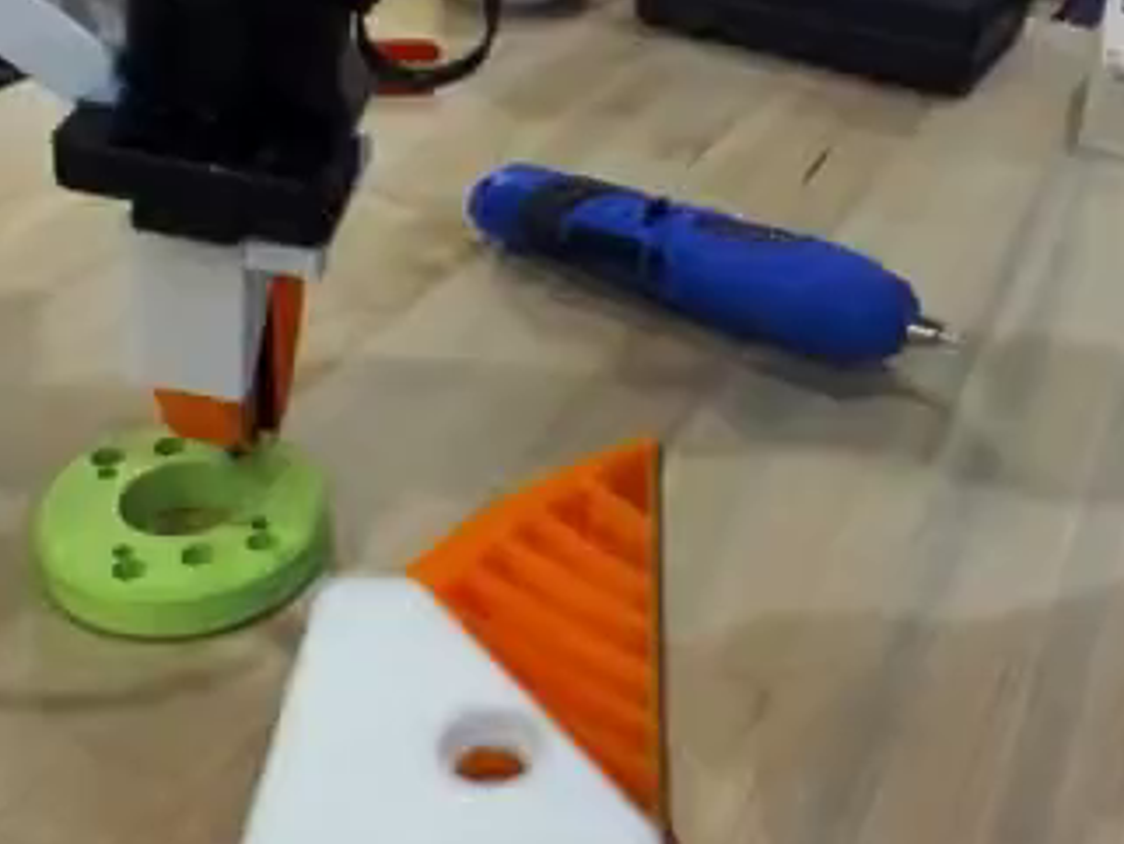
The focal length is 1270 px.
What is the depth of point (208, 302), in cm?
33.7
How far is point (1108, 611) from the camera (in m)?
0.419
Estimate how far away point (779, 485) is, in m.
0.462
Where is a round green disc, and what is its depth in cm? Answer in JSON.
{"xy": [180, 523], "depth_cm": 41.7}
